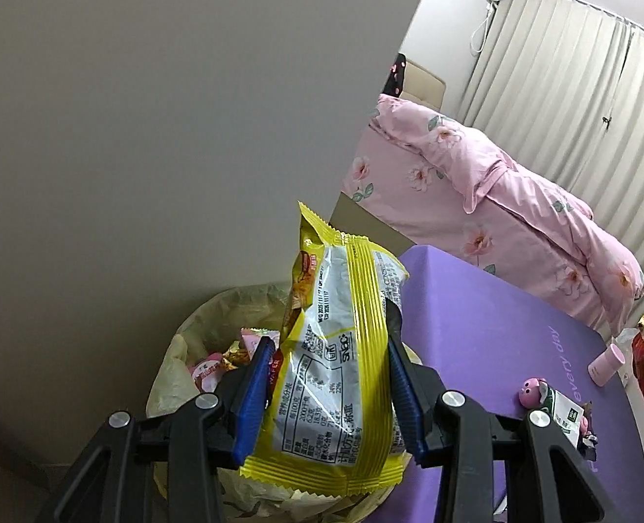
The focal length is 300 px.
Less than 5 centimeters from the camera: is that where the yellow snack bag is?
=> Nope.
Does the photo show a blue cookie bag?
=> Nope.
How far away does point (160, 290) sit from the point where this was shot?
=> About 24.0 centimeters.
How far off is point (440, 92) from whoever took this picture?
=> Its depth is about 234.1 centimeters.
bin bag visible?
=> Yep.
